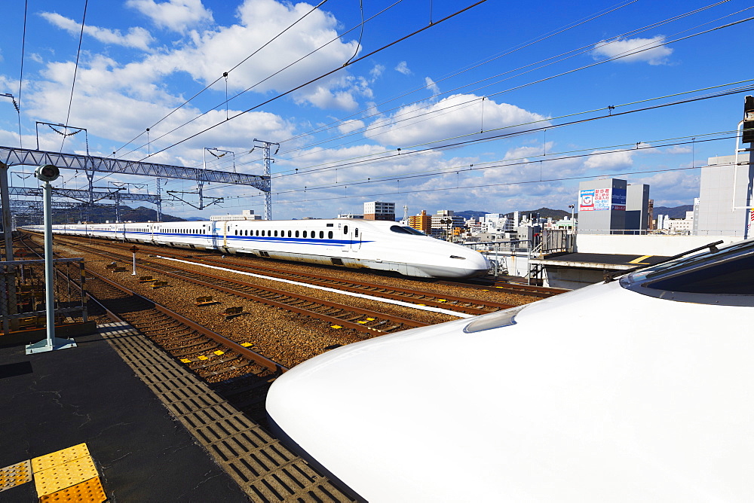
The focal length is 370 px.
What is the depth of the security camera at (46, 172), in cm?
505.1
